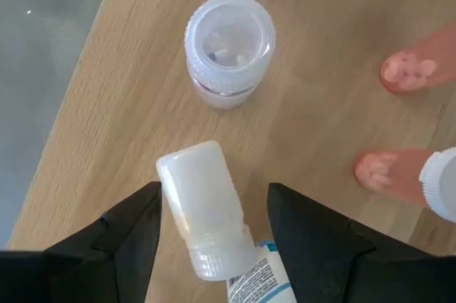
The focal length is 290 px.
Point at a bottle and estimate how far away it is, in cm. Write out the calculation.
Position in the image: (230, 34)
Opposite edges: (186, 30), (265, 69)
Size in the image = √((265 - 186)² + (69 - 30)²) = 88 px
Real size ≈ 3.0 cm
Depth = focal length × real size / size in the image = 290 × 3.0 / 88 = 9.9 cm
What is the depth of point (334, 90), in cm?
15.0
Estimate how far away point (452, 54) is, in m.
0.11
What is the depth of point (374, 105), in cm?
14.8
